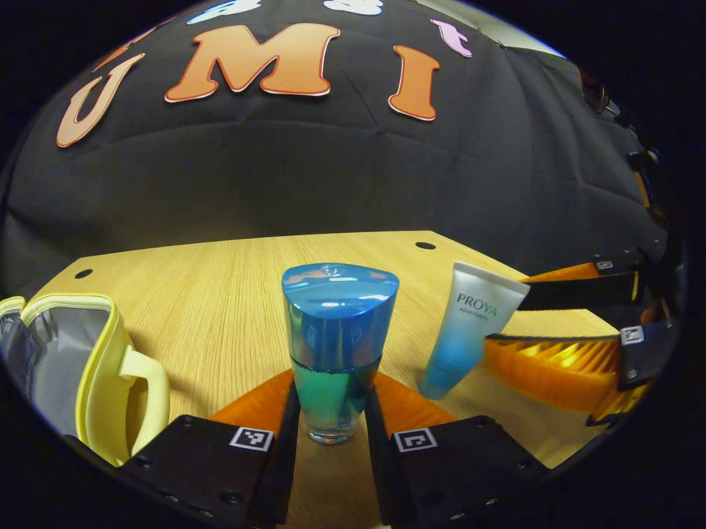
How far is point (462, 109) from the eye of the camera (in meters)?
0.56

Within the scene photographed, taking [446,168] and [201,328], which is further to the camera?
[446,168]

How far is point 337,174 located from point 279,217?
0.628 feet

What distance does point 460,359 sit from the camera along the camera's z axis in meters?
0.15

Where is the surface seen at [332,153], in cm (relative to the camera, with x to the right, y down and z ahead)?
(-4.6, -30.8, 51.3)

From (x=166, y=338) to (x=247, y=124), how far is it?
484 mm

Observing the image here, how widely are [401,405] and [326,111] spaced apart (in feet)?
1.99

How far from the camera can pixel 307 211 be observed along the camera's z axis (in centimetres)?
57.3

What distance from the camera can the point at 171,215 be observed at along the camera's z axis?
0.43m

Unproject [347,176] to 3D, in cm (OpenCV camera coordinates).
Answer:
(-1.1, -25.6, 56.5)

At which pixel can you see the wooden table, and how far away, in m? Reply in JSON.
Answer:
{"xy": [217, 294], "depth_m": 0.317}

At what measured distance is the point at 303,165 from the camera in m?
0.50

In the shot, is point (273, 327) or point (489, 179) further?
point (489, 179)

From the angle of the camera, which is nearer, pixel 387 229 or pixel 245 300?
pixel 245 300

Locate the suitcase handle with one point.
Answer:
(157, 400)

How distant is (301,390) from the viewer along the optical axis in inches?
3.94

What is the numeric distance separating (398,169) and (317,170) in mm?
238

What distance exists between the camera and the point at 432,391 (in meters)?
0.18

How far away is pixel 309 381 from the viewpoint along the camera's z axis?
0.299 feet

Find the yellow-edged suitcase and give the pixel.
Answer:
[84,353]
